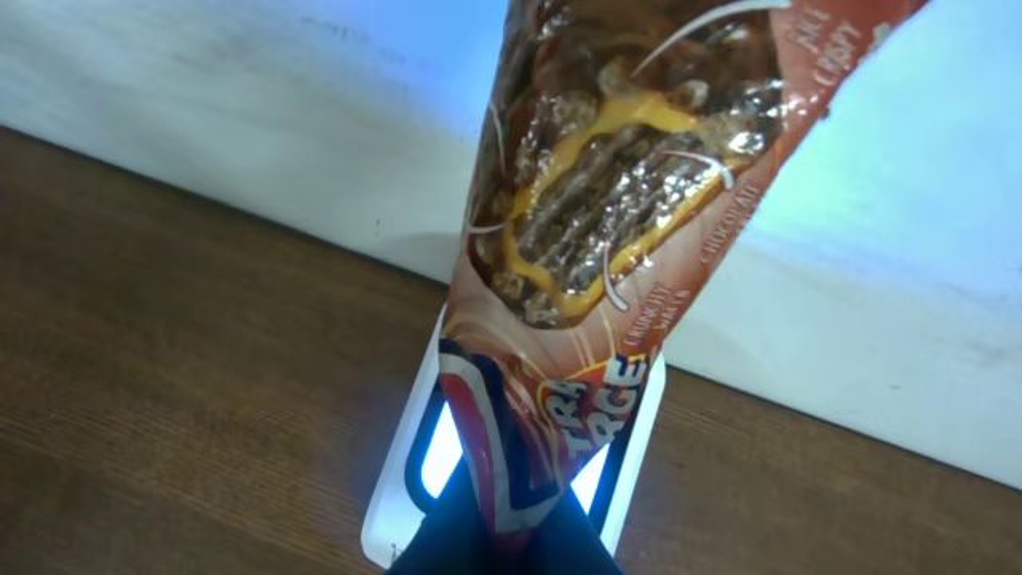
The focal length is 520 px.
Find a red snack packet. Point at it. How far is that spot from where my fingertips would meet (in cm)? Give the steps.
Where the fingertips would meet: at (505, 475), depth ≈ 9.5 cm
Red snack packet: at (661, 95), depth ≈ 5.4 cm
Forward = object depth - fingertip depth = 5.4 - 9.5 = -4.1 cm
Right of the fingertips ≈ 1.6 cm
Down from the fingertips ≈ -5.5 cm
Straight-line distance = √(forward² + right² + down²) = √((-4.1)² + 1.6² + (-5.5)²) = 7.0 cm
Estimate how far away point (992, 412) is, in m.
0.243
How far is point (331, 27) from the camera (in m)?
0.184
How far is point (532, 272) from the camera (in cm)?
6.0
